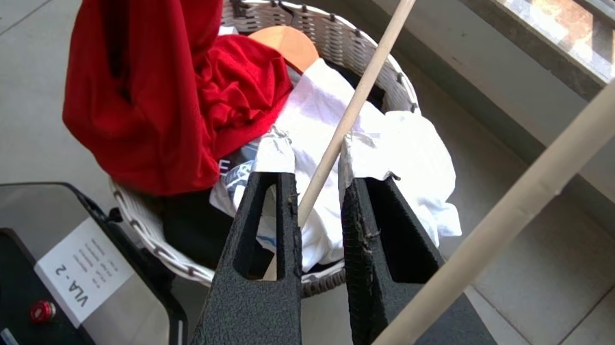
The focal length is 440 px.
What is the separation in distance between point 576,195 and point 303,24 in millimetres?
558

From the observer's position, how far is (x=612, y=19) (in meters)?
0.60

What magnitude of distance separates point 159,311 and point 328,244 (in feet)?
0.80

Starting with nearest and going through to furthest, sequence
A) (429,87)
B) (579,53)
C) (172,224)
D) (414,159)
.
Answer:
(414,159) → (172,224) → (579,53) → (429,87)

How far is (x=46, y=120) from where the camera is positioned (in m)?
0.89

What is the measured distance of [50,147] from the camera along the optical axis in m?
0.87

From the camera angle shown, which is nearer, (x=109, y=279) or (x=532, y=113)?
(x=109, y=279)

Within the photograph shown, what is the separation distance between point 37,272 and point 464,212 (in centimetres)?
67.5

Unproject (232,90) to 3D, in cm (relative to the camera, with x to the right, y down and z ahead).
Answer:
(-7.4, -8.1, 43.7)

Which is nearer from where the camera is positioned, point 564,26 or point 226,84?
point 226,84

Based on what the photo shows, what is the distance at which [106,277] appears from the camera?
0.54m

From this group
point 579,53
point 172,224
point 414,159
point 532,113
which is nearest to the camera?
point 414,159

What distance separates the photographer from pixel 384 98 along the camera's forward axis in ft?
1.83

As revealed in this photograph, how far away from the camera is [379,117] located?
0.48 m

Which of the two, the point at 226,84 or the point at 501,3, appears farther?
the point at 501,3

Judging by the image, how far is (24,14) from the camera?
0.96 meters

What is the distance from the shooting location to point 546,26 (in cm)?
60.5

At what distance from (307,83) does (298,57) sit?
37 mm

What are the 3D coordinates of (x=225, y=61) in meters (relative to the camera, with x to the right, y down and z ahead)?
(-0.081, -0.108, 0.431)

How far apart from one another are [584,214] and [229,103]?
671mm

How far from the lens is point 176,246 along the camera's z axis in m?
0.49

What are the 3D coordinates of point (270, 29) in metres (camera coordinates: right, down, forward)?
(-0.045, -0.173, 0.533)

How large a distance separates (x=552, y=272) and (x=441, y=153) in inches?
18.41
